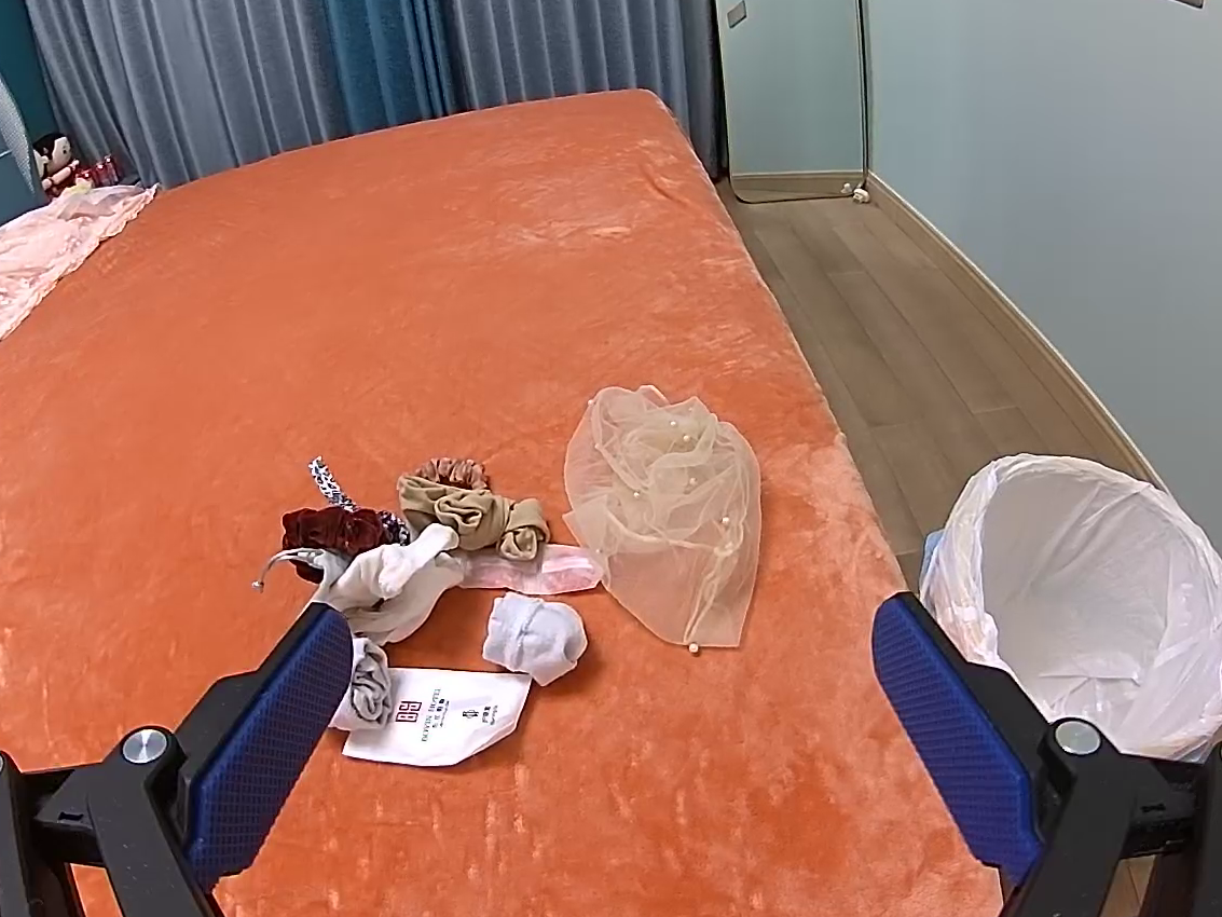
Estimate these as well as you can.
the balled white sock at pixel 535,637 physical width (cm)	5.8
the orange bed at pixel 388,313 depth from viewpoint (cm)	76.0
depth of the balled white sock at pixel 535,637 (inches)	14.3
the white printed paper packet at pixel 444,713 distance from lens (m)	0.358
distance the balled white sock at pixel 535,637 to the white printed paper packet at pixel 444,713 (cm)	7.5
